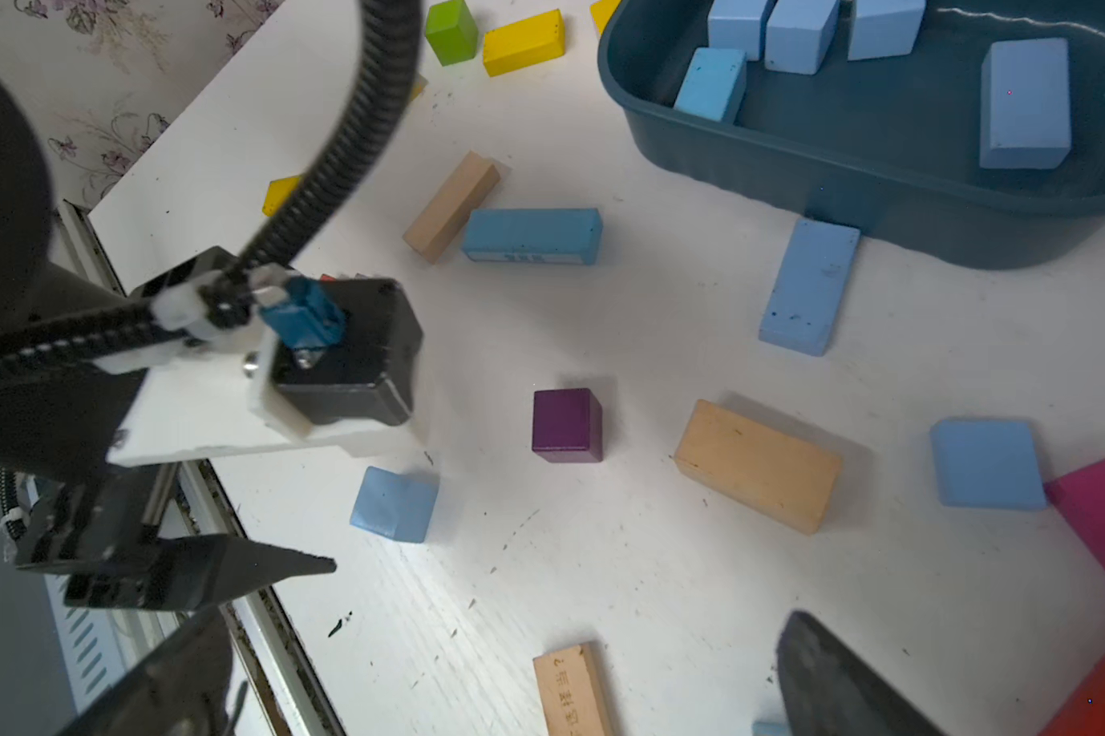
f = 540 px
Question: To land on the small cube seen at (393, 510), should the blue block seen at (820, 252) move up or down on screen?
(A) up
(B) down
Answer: (B) down

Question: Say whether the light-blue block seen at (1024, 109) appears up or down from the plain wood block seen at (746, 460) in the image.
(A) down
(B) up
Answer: (B) up

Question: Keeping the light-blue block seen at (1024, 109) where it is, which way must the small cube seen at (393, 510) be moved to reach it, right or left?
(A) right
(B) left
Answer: (A) right

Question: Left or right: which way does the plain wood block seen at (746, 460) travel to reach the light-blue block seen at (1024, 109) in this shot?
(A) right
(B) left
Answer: (A) right

